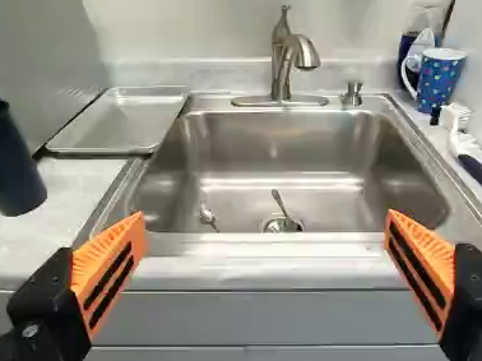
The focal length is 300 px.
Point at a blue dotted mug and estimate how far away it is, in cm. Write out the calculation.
Position in the image: (439, 66)
Edge pixels: (426, 51), (450, 99)
Span in pixels = sqrt((450 - 426)^2 + (99 - 51)^2) = 54 px
Actual span ≈ 12.1 cm
Depth = focal length * actual span / span in pixels = 300 * 12.1 / 54 = 67.2 cm
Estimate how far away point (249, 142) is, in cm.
76.7
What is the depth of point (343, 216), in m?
0.72
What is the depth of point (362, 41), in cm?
79.4
